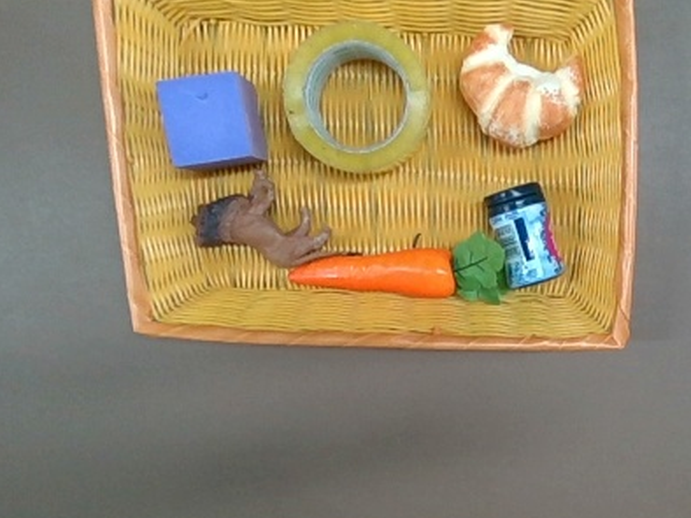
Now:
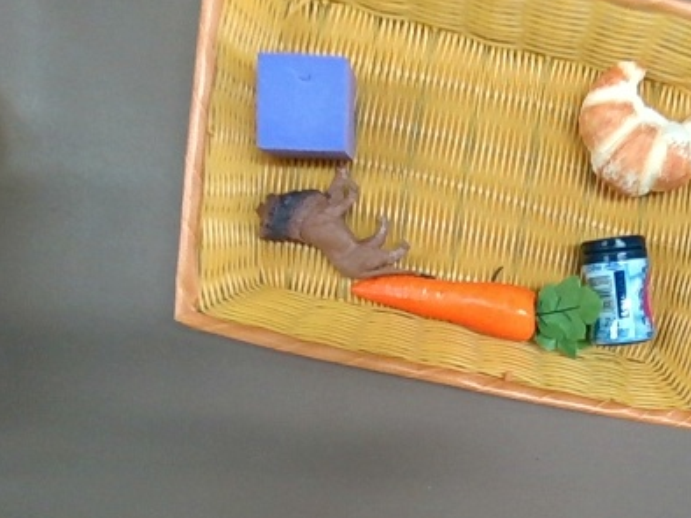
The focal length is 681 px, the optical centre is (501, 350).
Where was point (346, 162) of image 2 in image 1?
[261, 164]
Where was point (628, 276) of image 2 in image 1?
[528, 221]
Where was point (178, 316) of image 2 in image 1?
[136, 328]
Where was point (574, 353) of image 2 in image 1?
[497, 300]
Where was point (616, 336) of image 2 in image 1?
[527, 277]
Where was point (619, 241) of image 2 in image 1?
[515, 191]
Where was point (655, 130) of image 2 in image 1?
[527, 84]
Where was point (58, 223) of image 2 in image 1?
[21, 266]
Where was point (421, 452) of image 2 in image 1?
[381, 411]
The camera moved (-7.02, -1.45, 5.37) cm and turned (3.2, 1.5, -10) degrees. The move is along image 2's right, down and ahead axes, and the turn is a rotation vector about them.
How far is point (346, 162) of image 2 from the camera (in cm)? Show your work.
In image 1: (261, 164)
Lens distortion: small
With the camera's turn undone = (261, 164) rotated by (-3.2, -1.5, 10) degrees = (277, 163)
Disparity in x = 277 − 346 = -69 px
Pixels from centre = 277 − 501 = -224 px
Depth = (focal length × move right − pixels from centre × move ahead) / disparity = (681 × (-7.02) − (-224) × 5.37) / (-69) = (-4780.62 − (-1202.88)) / (-69) = -3577.74 / (-69) = 51.9 cm
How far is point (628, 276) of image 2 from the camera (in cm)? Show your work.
In image 1: (528, 221)
Lens distortion: small
With the camera's turn undone = (528, 221) rotated by (-3.2, -1.5, 10) degrees = (529, 265)
Disparity in x = 529 − 628 = -99 px
Pixels from centre = 529 − 501 = 28 px
Depth = (focal length × move right − pixels from centre × move ahead) / disparity = (681 × (-7.02) − 28 × 5.37) / (-99) = (-4780.62 − 150.36) / (-99) = -4930.98 / (-99) = 49.8 cm
